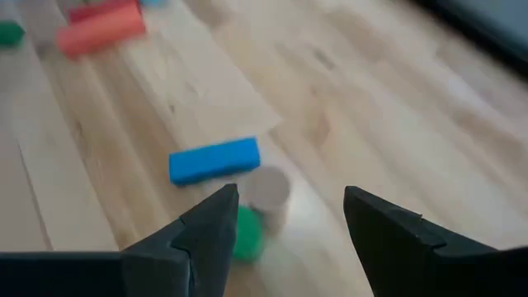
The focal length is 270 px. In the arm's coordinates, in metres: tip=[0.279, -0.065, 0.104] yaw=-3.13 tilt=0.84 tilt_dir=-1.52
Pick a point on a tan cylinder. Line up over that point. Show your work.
Tan cylinder: pixel (268, 191)
Spot straight below the gripper: (286, 240)
Offset right in the picture: about -0.012 m
Offset up in the picture: about 0.021 m
Picture right, in the arm's axes = (cos(yaw), sin(yaw)) = (cos(-3.13), sin(-3.13)) = (-1.000, -0.012)
Picture up, in the arm's axes = (-sin(yaw), cos(yaw)) = (0.012, -1.000)
Move = offset right * picture right + offset up * picture up = -0.012 * (-1.000, -0.012) + 0.021 * (0.012, -1.000) = (0.012, -0.021) m
Goal = tip + move = (0.279, -0.065) + (0.012, -0.021) = (0.291, -0.086) m
Distance to move = sqrt(0.012^2 + (-0.021)^2) = 0.024 m
Lined up before moving (within 0.02 m)? 0.024 >= 0.02, so no
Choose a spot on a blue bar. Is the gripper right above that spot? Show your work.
Blue bar: pixel (215, 159)
Spot straight below the gripper: (286, 240)
Offset right in the picture: about -0.058 m
Offset up in the picture: about 0.064 m
Picture right, in the arm's axes = (cos(yaw), sin(yaw)) = (cos(-3.13), sin(-3.13)) = (-1.000, -0.012)
Picture up, in the arm's axes = (-sin(yaw), cos(yaw)) = (0.012, -1.000)
Move = offset right * picture right + offset up * picture up = -0.058 * (-1.000, -0.012) + 0.064 * (0.012, -1.000) = (0.059, -0.063) m
Goal = tip + move = (0.279, -0.065) + (0.059, -0.063) = (0.338, -0.128) m
Distance to move = sqrt(0.059^2 + (-0.063)^2) = 0.086 m
Lined up (within 0.02 m)? 0.086 >= 0.02, so no
